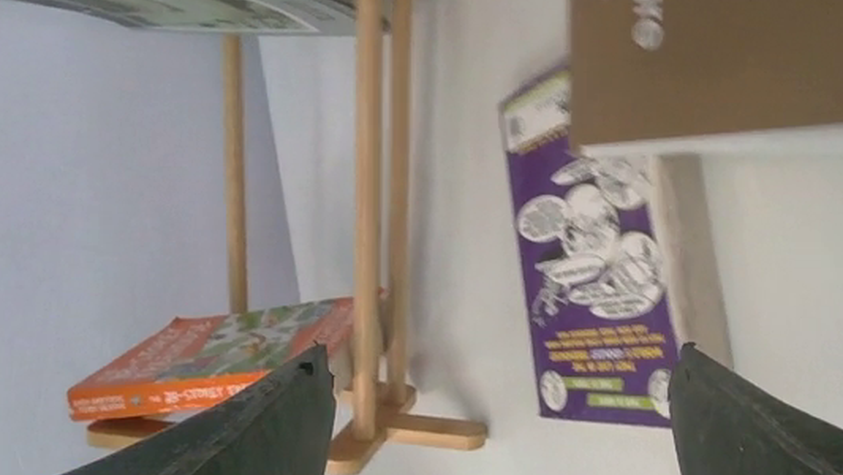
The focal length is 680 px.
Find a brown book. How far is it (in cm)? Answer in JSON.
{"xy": [772, 15], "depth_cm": 23.5}
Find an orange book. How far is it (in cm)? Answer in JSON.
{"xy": [209, 355], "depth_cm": 49.1}
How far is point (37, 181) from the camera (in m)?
0.736
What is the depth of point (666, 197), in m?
0.322
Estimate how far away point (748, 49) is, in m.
0.242
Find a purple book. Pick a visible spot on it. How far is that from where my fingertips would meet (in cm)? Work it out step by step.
Where the fingertips would meet: pixel (503, 358), depth ~ 14.9 cm
Purple book: pixel (595, 279), depth ~ 36.9 cm
Forward = object depth - fingertip depth = 36.9 - 14.9 = 22.0 cm
Right of the fingertips ~ 4.7 cm
Down from the fingertips ~ -1.8 cm
Straight-line distance = sqrt(forward**2 + right**2 + down**2) = sqrt(22.0**2 + 4.7**2 + (-1.8)**2) = 22.6 cm
